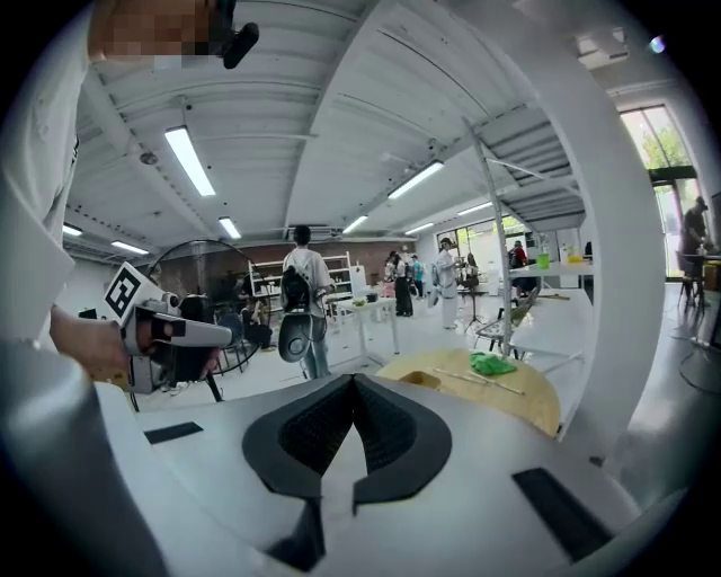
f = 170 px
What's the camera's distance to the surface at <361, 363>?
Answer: Somewhere near 2.161 m.
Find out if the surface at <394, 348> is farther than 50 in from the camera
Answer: Yes
